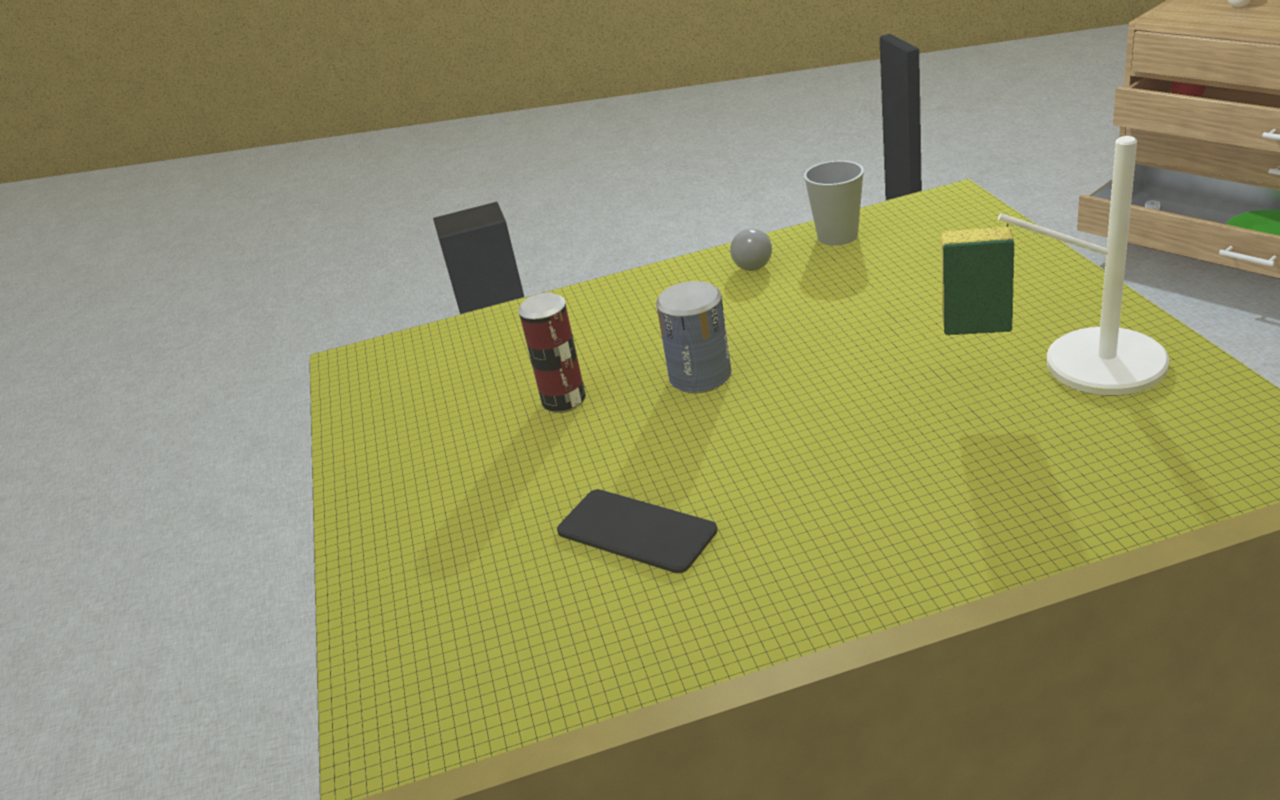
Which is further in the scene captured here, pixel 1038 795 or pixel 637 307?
pixel 637 307

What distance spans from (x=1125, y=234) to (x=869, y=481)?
0.35 metres

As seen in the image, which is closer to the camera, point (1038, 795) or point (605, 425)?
point (1038, 795)

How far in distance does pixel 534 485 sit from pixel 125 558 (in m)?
1.66

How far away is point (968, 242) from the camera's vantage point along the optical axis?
1107 mm

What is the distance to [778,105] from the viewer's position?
415.3 cm

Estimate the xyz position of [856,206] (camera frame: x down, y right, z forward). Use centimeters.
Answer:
(-26.0, 29.1, 148.9)

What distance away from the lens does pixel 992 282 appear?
3.685 ft

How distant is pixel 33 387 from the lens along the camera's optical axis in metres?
3.21

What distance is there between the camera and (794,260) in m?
1.50

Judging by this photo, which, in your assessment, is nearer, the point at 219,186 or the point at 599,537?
the point at 599,537

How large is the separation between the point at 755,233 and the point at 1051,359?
43.6cm

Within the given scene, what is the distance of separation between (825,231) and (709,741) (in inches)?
39.53

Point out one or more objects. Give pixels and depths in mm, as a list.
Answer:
- sponge (977,280): 1124 mm
- phone (638,530): 1075 mm

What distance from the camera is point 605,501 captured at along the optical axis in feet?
3.67

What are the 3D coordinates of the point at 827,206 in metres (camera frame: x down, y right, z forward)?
(-0.259, 0.251, 1.480)

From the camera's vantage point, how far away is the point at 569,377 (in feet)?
4.12

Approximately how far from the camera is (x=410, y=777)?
882 mm
